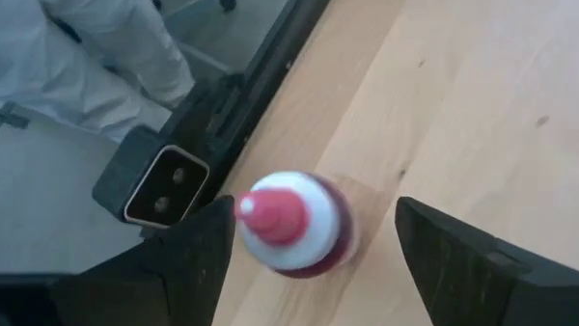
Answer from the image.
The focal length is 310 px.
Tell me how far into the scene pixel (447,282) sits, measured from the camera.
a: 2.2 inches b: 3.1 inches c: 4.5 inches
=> b
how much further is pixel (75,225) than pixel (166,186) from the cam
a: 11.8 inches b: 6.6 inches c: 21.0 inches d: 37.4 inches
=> d
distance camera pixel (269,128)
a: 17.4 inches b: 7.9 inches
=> b
